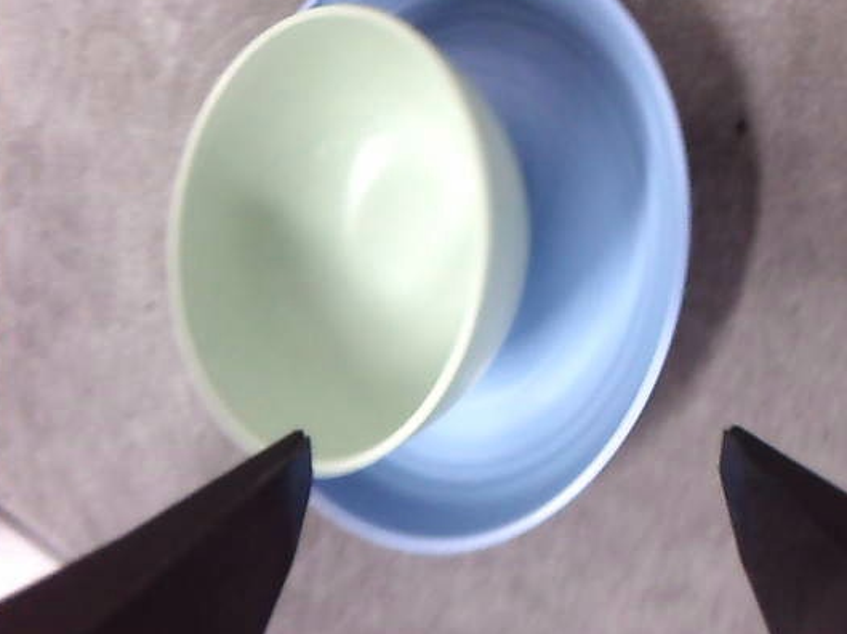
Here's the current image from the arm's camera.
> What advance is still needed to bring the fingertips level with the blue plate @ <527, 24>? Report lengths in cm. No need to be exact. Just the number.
15
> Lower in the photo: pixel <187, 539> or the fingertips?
pixel <187, 539>
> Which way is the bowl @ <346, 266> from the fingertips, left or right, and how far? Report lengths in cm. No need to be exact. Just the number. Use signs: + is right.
-7
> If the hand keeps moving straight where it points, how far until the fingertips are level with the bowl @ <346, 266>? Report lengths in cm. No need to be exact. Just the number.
16
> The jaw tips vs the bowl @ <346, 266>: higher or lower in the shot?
lower
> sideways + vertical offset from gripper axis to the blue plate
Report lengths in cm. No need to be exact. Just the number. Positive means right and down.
(0, -6)
